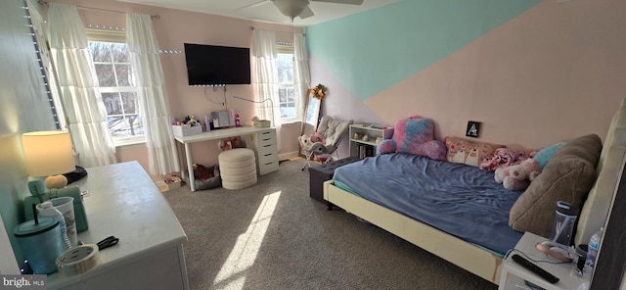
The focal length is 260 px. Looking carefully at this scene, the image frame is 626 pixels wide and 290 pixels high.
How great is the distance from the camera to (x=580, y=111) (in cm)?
222

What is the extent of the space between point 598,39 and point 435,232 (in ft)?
6.72

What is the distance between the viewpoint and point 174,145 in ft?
11.7

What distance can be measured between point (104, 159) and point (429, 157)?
152 inches

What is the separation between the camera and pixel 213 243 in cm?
232

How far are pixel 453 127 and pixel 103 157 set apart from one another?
13.6ft

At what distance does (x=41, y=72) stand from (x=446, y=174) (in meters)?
3.51

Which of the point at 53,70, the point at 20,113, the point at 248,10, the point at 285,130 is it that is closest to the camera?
the point at 20,113

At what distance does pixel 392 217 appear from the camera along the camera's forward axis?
213 centimetres

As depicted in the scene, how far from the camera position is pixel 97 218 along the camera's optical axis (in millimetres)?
1318

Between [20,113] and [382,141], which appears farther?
[382,141]

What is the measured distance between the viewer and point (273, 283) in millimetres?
1845

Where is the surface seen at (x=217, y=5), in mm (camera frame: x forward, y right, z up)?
(3318, -1209, 1767)

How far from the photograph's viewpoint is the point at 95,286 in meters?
0.97

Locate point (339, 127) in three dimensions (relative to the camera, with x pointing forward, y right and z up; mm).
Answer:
(4152, 427, 272)

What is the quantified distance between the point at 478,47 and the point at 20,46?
3691 millimetres

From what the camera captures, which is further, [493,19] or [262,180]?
[262,180]

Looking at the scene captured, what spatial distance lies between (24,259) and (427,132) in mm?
3386

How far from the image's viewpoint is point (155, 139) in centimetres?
341

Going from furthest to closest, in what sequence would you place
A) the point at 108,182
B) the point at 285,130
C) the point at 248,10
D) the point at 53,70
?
the point at 285,130
the point at 248,10
the point at 53,70
the point at 108,182

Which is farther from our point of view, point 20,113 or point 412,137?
point 412,137

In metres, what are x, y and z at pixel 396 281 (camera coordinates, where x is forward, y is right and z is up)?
(1.83, 0.59, -0.96)

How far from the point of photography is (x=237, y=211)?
9.56ft
